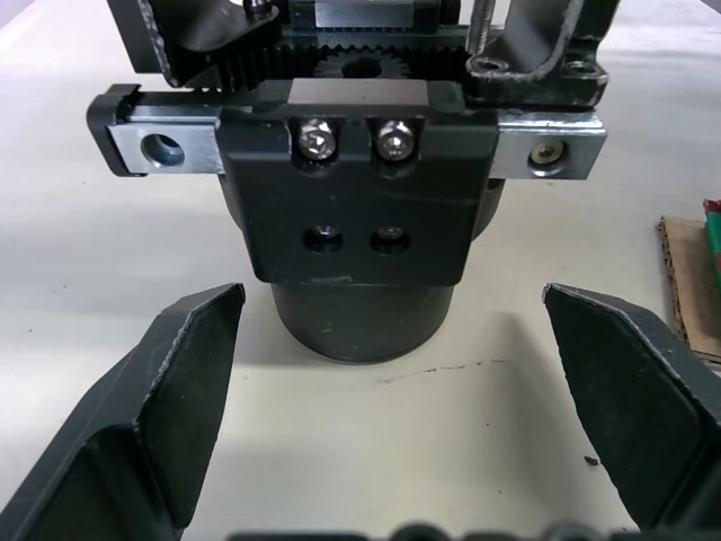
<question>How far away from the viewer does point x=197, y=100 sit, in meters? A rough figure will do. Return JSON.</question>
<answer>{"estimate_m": 0.07}</answer>
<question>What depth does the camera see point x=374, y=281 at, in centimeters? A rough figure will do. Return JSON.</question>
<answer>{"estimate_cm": 8}</answer>
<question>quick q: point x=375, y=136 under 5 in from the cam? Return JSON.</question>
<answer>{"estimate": true}</answer>
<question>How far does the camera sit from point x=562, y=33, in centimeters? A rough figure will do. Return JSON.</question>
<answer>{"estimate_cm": 6}</answer>
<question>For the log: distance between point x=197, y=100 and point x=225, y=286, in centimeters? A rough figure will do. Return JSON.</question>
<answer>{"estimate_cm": 4}</answer>
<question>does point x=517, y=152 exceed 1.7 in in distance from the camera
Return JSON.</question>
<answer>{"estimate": true}</answer>
